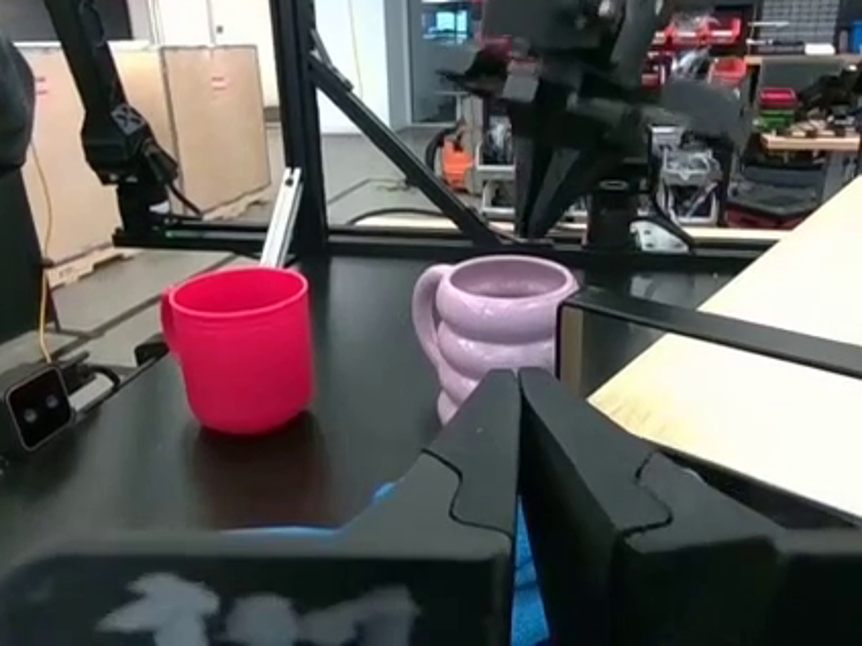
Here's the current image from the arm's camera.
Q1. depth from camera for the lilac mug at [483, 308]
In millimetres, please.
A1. approximately 372 millimetres

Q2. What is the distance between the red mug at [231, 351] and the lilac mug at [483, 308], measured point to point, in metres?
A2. approximately 0.157 metres

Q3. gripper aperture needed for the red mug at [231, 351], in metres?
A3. approximately 0.083 metres

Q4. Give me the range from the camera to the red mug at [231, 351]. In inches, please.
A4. approximately 15.8 inches

